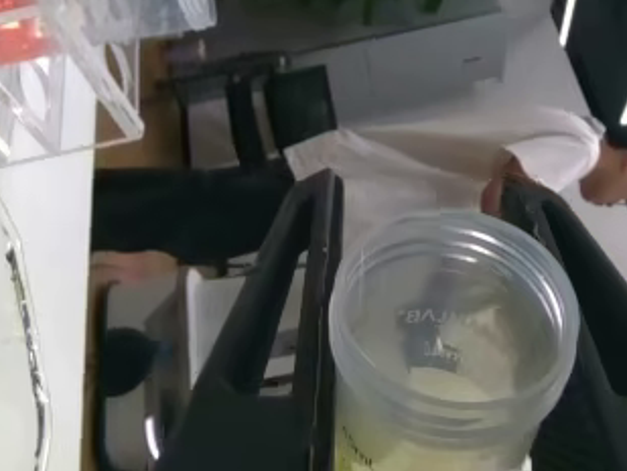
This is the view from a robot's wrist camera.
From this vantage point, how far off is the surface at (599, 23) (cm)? 512.6 cm
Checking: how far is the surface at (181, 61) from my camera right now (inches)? 131.0 in
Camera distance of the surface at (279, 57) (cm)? 272.6 cm
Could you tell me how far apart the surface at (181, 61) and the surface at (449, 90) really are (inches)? 57.2 in
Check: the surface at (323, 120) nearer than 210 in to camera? yes
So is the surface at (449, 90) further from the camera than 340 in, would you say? no
